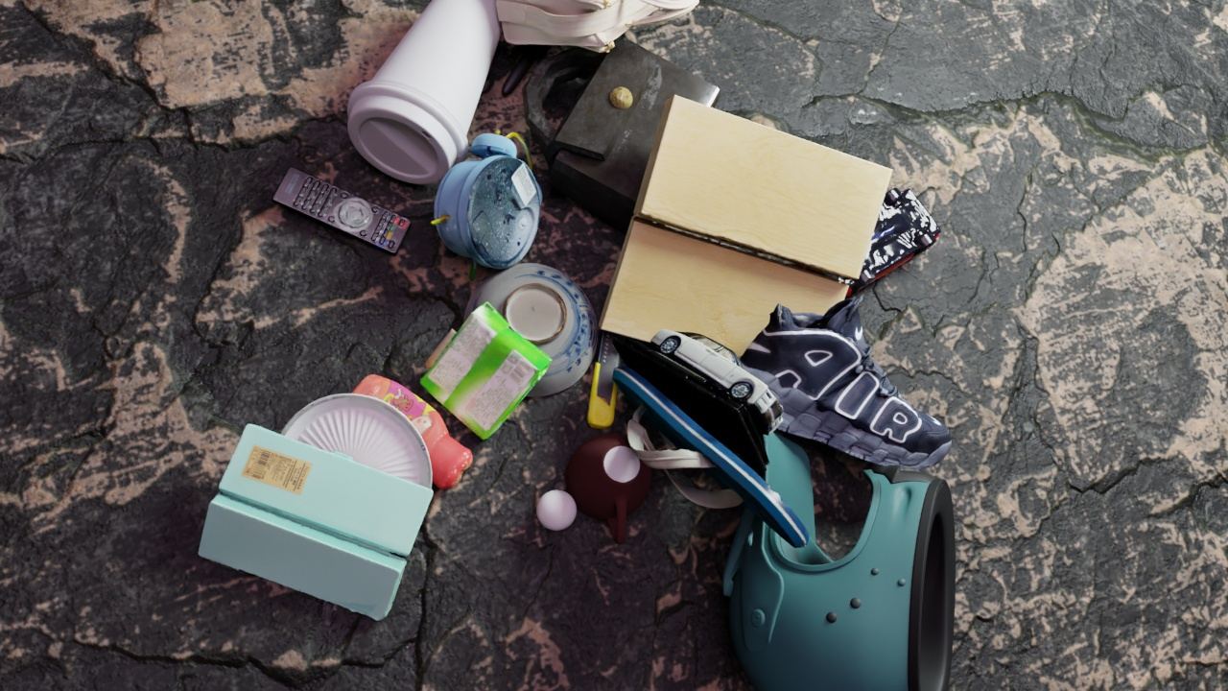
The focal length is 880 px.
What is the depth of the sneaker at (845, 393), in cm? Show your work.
Edge pixels: (777, 304), (888, 467)
Actual span parallel to the image plane ≈ 20.4 cm
Span in the image = sqrt((888 - 777)^2 + (467 - 304)^2) = 197 px
Distance = focal length * actual span / span in the image = 880 * 20.4 / 197 = 91.1 cm
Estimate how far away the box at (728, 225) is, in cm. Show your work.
Edge pixels: (716, 108), (644, 340)
Actual span parallel to the image plane ≈ 25.8 cm
Span in the image = sqrt((716 - 644)^2 + (340 - 108)^2) = 243 px
Distance = focal length * actual span / span in the image = 880 * 25.8 / 243 = 93.4 cm
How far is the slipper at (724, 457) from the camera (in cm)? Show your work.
Edge pixels: (615, 370), (809, 539)
Actual span parallel to the image plane ≈ 24.1 cm
Span in the image = sqrt((809 - 615)^2 + (539 - 370)^2) = 257 px
Distance = focal length * actual span / span in the image = 880 * 24.1 / 257 = 82.5 cm
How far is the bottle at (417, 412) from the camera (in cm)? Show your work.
Edge pixels: (369, 374), (461, 479)
Actual span parallel to the image plane ≈ 13.8 cm
Span in the image = sqrt((461 - 369)^2 + (479 - 374)^2) = 140 px
Distance = focal length * actual span / span in the image = 880 * 13.8 / 140 = 86.7 cm
